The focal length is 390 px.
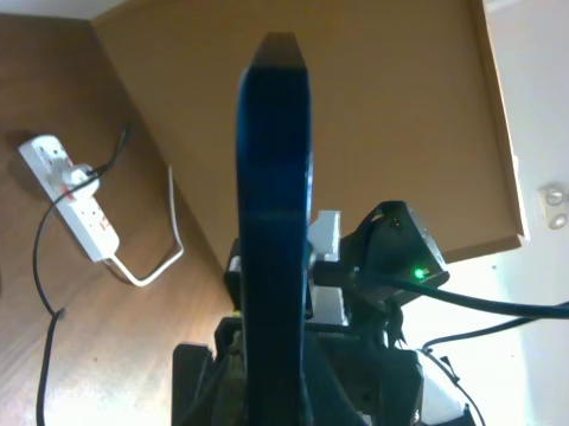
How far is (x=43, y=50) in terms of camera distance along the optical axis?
67.4cm

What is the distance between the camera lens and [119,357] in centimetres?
60.0

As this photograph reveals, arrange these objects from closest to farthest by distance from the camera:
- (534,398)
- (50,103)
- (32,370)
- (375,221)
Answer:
(375,221), (32,370), (50,103), (534,398)

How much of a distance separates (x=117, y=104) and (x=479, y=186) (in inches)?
33.35

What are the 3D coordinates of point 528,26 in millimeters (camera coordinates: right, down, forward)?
(1475, -1130, 2294)

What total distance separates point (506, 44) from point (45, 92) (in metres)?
2.595

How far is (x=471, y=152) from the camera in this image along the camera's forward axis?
873 mm

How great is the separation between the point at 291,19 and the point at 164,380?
0.760 meters

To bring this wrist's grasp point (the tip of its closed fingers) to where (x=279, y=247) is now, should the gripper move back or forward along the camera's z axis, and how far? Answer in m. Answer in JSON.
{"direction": "back", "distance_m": 0.039}

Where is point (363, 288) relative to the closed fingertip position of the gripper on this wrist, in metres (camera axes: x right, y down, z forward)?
(0.055, 0.018, 0.171)

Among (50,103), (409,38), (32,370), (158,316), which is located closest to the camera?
(32,370)

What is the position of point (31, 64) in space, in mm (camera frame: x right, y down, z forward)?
(-417, -245, 633)

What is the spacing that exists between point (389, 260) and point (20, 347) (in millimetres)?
448

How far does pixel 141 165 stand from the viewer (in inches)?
33.91

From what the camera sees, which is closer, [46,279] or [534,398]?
[46,279]

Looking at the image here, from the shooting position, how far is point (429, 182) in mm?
908

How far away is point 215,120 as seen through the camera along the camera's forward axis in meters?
0.924

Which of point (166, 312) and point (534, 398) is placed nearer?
point (166, 312)

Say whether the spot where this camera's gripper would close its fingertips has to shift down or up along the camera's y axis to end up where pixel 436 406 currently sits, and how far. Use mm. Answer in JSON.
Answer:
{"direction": "down", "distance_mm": 171}

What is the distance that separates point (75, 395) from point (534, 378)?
355.2cm

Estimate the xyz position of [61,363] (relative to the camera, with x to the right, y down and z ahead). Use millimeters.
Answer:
(-291, 197, 499)

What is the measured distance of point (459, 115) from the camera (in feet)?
2.780

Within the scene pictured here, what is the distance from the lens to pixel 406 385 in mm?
186

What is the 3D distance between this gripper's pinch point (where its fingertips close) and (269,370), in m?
0.032

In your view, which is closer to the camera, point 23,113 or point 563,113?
point 23,113

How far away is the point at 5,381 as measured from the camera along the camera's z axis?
0.426 meters

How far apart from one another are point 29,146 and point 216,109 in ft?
1.457
